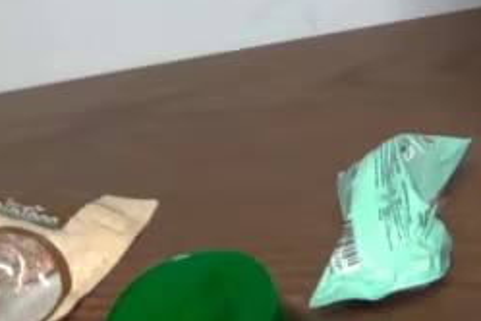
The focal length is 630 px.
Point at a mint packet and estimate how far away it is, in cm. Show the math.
Location: (391, 254)
Edges: (343, 215), (446, 232)
Size in pixels = √((446 − 343)² + (232 − 215)²) = 104 px
Real size ≈ 4.9 cm
Distance from the camera = focal length × real size ÷ size in pixels = 630 × 4.9 ÷ 104 = 29.7 cm
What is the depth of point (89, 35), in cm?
65.1
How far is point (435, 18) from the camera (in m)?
0.59
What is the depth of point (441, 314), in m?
0.30
